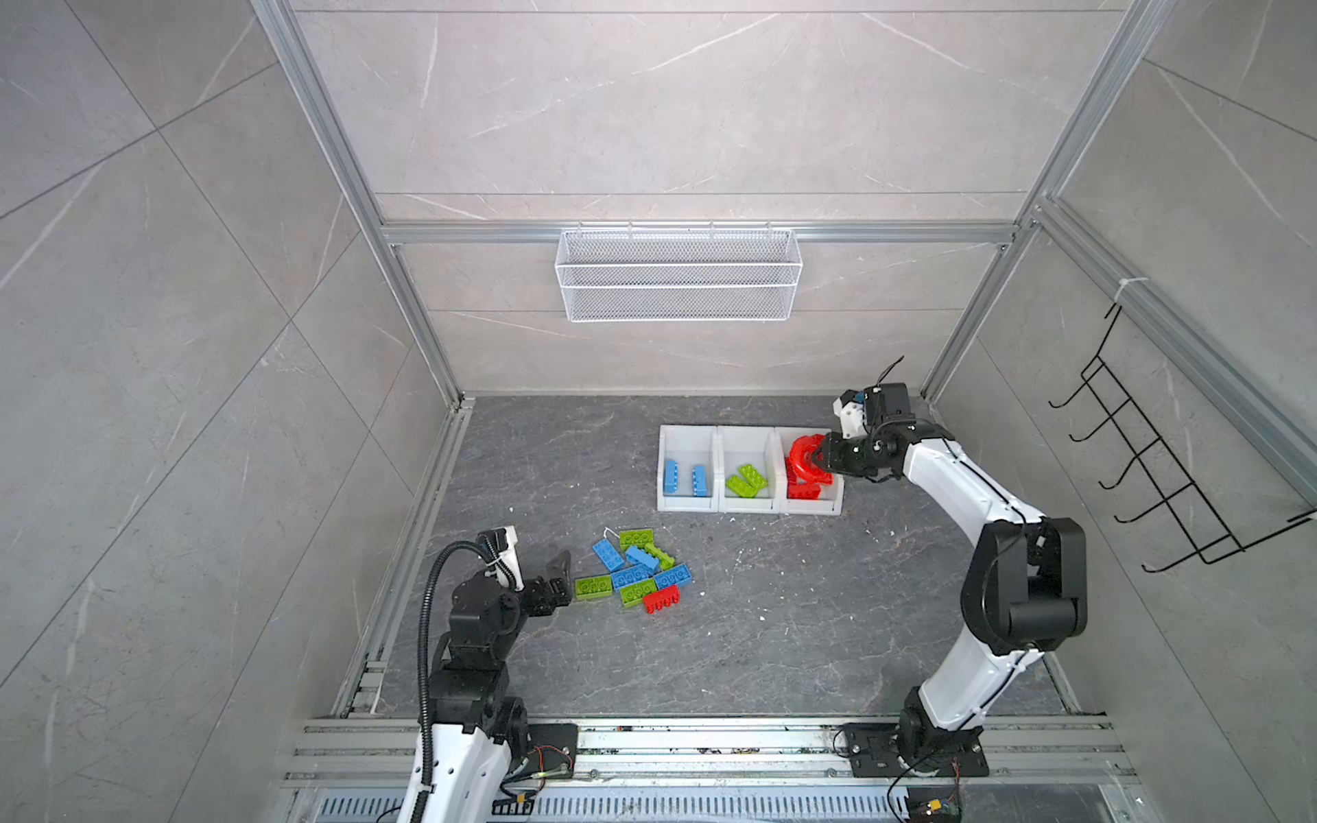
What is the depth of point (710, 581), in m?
0.93
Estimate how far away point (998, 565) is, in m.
0.48
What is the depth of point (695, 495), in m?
1.03
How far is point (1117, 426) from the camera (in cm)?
74.2
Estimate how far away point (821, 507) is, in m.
0.99
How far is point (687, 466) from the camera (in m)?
1.09
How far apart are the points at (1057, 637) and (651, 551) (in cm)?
60.7
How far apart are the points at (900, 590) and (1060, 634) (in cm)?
43.3
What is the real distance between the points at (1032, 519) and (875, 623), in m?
0.44
